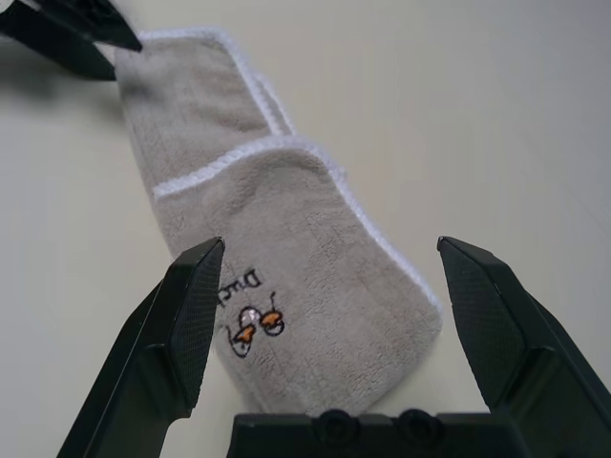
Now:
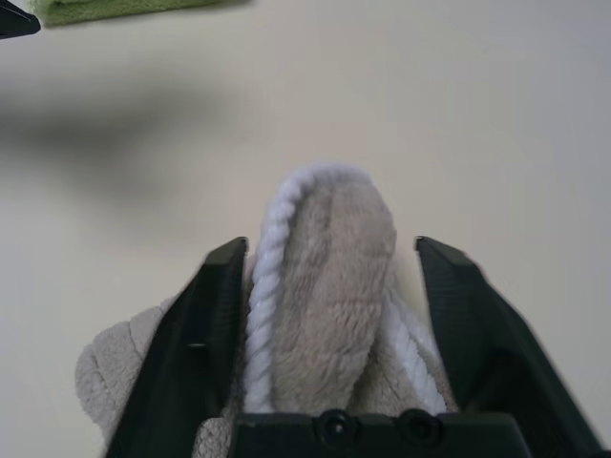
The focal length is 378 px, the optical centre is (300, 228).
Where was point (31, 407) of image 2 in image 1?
[71, 198]
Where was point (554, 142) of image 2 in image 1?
[464, 126]
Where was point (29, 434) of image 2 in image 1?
[67, 213]
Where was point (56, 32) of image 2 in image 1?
out of view
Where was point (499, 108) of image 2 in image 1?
[435, 96]
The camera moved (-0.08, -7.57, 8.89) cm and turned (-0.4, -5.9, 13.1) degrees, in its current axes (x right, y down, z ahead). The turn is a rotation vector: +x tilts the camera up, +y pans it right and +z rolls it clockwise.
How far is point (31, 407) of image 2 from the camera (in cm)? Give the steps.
In image 1: (71, 198)
Lens distortion: small
Corrected for the turn = (71, 198) rotated by (0.4, 5.9, -13.1) degrees = (120, 243)
Disparity in y = 243 - 407 = -164 px
Pixels from centre = 243 - 228 = 15 px
Depth = (focal length * move down - pixels from centre * move ahead) / disparity = (378 * (-7.57) - 15 * 8.89) / (-164) = (-2861.46 - 133.35) / (-164) = -2994.81 / (-164) = 18.3 cm
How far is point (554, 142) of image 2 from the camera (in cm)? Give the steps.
In image 1: (464, 126)
Lens distortion: small
Corrected for the turn = (464, 126) rotated by (0.4, 5.9, -13.1) degrees = (483, 77)
Disparity in x = 483 - 554 = -71 px
Pixels from centre = 483 - 300 = 183 px
Depth = (focal length * move right - pixels from centre * move ahead) / disparity = (378 * (-0.08) - 183 * 8.89) / (-71) = (-30.24 - 1626.87) / (-71) = -1657.11 / (-71) = 23.3 cm
